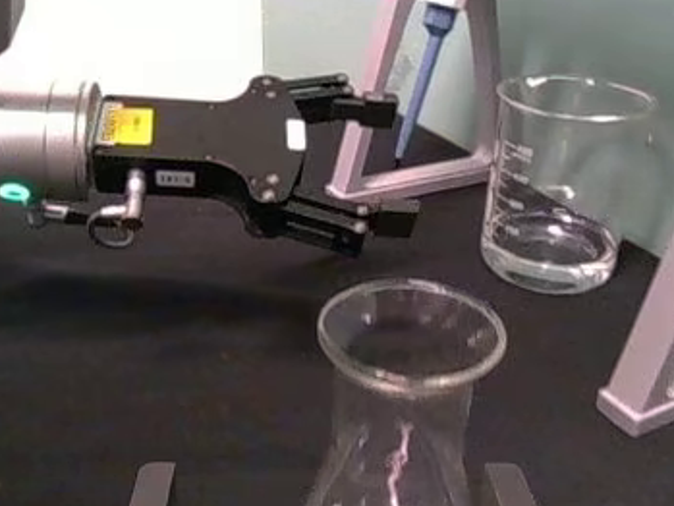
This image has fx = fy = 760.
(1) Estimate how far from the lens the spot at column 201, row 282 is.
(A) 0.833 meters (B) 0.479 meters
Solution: (B) 0.479 meters
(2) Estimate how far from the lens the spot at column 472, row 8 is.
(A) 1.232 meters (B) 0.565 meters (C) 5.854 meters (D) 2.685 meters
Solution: (B) 0.565 meters
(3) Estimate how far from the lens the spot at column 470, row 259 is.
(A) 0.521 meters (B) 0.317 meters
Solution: (A) 0.521 meters
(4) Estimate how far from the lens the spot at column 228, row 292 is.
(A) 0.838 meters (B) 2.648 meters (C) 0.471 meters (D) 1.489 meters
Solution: (C) 0.471 meters
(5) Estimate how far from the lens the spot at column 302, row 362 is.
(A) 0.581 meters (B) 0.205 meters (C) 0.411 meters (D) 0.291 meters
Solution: (C) 0.411 meters
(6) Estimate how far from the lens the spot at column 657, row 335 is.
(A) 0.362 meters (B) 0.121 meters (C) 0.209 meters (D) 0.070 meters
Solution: (A) 0.362 meters
